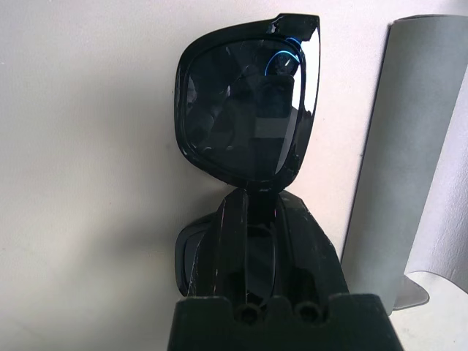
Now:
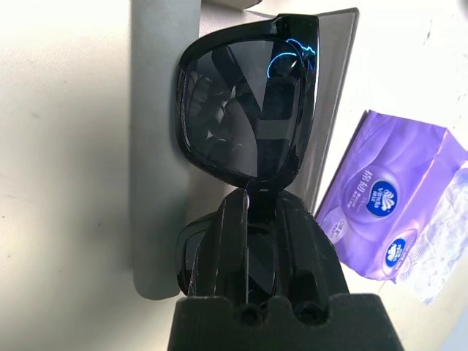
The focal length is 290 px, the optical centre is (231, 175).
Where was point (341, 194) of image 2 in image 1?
out of view
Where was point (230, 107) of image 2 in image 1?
moved
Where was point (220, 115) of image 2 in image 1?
moved
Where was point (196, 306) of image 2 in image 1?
on the gripper
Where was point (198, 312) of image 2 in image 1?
on the gripper
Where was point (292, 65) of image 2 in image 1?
moved
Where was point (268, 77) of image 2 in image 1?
moved
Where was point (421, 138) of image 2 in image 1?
out of view
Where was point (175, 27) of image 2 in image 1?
[448, 66]
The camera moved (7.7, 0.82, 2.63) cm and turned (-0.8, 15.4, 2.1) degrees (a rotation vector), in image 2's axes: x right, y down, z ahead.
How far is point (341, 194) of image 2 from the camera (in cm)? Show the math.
Same point in image 1: out of view, so can't triangulate
Depth ≈ 23.4 cm
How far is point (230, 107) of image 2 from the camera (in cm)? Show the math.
Same point in image 1: it moved, so can't triangulate
Depth ≈ 11.3 cm
